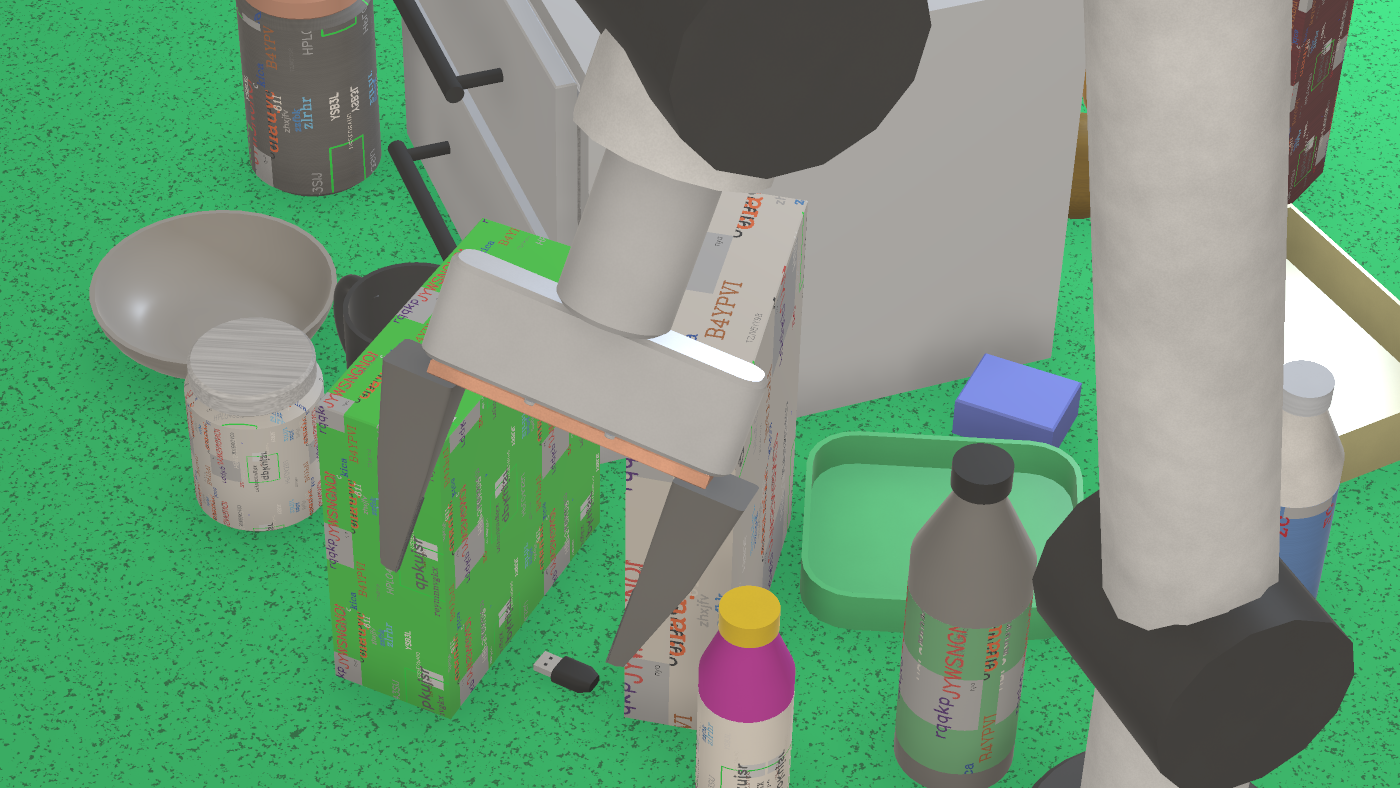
Taking depth into account, the bowl at pixel (208, 282) and the bottle at pixel (745, 696) are 0.54 m apart.
Taking depth into account, the surface at (381, 31) and the block at pixel (1016, 403) are 0.56 m apart.
Taking depth into account, the surface at (533, 500) and the surface at (435, 280) are 0.13 m apart.
Taking depth into account, the surface at (1357, 369) and the surface at (331, 520) are 0.65 m apart.
Taking depth into account, the surface at (632, 141) and the surface at (487, 608) are 0.56 m apart.
Of the two, the bowl at pixel (208, 282) and the bottle at pixel (745, 696), the farther is the bowl.
Checking the surface at (487, 608) against the surface at (632, 141), the farther from the camera turns out to be the surface at (487, 608).
Between the surface at (435, 280) and the surface at (381, 31), the one that lies farther from the camera is the surface at (381, 31).
